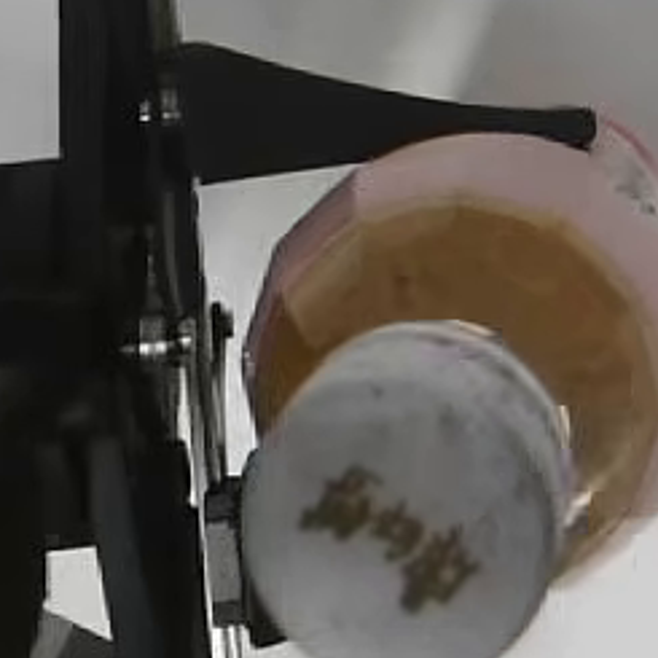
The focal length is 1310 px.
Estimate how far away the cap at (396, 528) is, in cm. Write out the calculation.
True size ≈ 3.2 cm
Endpoints: (306, 651), (519, 361)
Size in pixels = √((519 - 306)² + (651 - 361)²) = 360 px
Depth = focal length · true size / size in pixels = 1310 · 3.2 / 360 = 11.6 cm
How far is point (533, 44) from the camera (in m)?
0.33
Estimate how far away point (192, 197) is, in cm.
22.4
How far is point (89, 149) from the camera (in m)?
0.21
